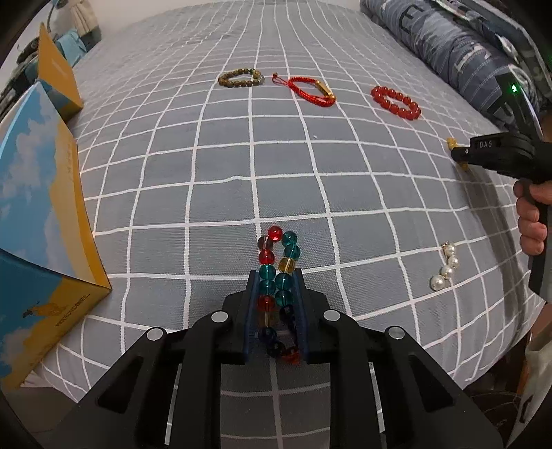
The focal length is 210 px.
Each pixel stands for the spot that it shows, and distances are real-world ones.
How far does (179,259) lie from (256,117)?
0.15 m

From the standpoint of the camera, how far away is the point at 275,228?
13.8 cm

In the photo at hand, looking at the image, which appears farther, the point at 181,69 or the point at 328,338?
the point at 181,69

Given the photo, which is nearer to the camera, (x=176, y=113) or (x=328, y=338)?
(x=328, y=338)

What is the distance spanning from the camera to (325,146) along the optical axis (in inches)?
6.91

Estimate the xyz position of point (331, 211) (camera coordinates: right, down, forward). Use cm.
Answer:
(4.0, -1.1, 14.8)

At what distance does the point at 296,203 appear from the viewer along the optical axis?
0.15 m

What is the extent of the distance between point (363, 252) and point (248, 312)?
0.09 metres

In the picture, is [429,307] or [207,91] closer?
[429,307]

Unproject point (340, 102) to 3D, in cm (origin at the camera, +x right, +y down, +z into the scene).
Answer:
(7.8, -14.7, 21.2)

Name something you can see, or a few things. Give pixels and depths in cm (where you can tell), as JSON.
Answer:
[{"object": "white grid", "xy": [207, 166], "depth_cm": 16.2}, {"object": "olive-brown bead bracelet", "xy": [240, 78]}, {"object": "gold tube", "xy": [325, 89], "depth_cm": 21.3}]

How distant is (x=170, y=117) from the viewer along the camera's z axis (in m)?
0.19

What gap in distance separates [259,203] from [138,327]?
4.76 inches

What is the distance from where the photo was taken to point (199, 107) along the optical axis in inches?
7.75

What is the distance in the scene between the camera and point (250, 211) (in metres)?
0.15

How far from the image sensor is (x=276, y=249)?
135 millimetres

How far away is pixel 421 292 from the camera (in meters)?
0.12

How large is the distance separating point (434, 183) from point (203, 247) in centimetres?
22.3
